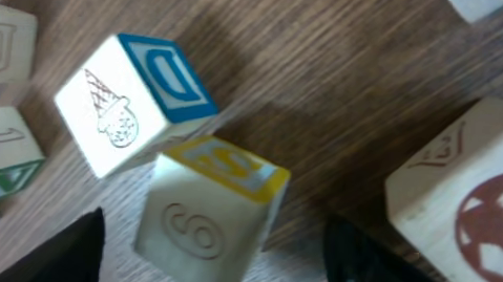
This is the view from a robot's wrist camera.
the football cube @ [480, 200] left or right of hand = right
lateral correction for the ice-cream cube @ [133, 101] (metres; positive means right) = -0.02
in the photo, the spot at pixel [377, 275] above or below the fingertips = below
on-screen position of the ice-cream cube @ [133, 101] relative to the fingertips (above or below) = above
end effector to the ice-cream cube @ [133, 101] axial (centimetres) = 1
